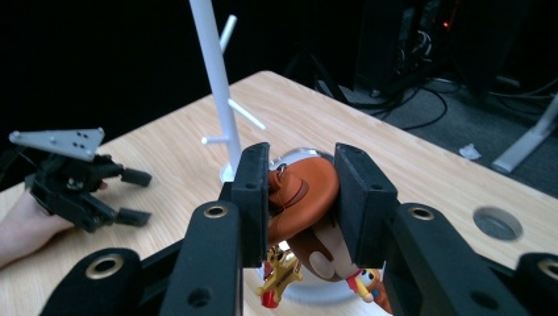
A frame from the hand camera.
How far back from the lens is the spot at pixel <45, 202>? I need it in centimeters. 31.9 cm
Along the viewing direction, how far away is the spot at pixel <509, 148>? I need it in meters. 1.237 m
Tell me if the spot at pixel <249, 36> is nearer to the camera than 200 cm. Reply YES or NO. YES
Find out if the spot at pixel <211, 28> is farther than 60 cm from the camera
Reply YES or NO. NO
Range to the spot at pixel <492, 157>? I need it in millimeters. 1255 mm
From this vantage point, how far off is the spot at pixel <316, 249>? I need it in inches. 3.9 in
